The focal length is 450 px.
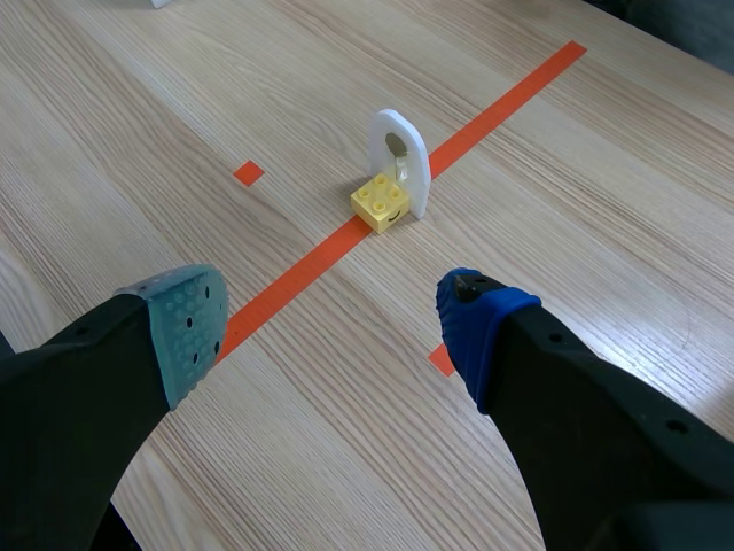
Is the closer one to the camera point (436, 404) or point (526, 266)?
point (436, 404)

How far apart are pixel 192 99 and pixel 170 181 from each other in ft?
0.310

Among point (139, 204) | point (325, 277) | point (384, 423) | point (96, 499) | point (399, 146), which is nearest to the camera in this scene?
point (96, 499)

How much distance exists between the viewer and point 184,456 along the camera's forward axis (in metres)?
0.276

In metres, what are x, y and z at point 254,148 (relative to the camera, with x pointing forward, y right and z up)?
(0.384, -0.102, 0.107)

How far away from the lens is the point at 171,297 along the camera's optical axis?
0.361ft

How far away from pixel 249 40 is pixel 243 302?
285mm

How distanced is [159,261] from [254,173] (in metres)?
0.102

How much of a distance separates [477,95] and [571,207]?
0.137 meters

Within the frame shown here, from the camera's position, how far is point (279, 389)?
0.294 metres

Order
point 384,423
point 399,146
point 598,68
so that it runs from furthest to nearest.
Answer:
point 598,68, point 399,146, point 384,423

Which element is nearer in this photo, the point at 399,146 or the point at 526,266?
the point at 399,146

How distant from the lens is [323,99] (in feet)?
1.342

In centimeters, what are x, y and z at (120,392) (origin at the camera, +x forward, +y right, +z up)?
(9.4, -5.3, -2.5)

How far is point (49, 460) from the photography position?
0.075m

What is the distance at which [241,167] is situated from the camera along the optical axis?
37.5 centimetres

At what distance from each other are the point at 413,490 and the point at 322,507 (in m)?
0.055

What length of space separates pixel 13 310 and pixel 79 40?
296 millimetres

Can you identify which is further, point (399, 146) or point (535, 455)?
point (399, 146)

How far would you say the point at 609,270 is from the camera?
1.079ft

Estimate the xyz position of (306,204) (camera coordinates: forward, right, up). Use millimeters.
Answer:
(357, -53, 55)

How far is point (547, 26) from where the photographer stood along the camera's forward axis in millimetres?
450

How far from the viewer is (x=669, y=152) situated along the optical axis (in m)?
0.376
